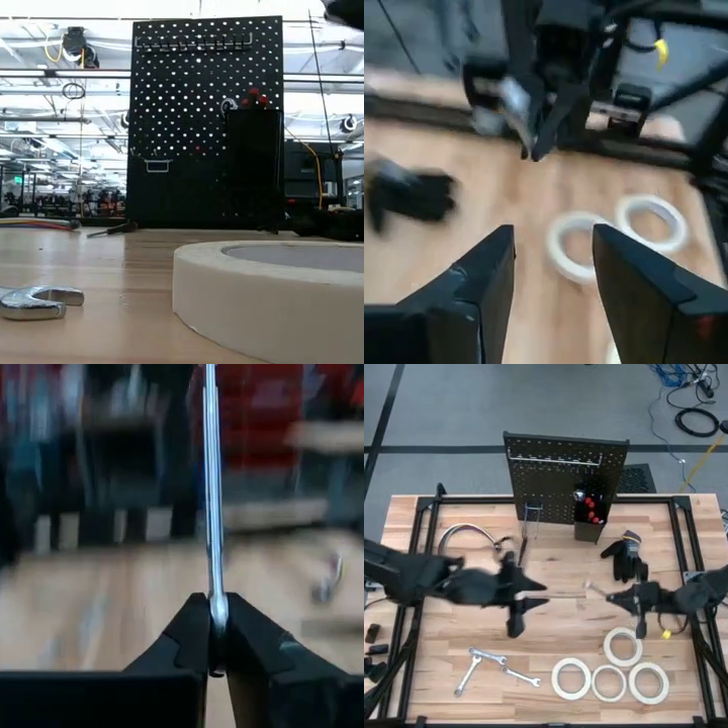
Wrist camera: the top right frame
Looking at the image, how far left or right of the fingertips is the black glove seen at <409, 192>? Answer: 7.5 inches to the left
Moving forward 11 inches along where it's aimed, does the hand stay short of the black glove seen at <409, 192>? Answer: yes
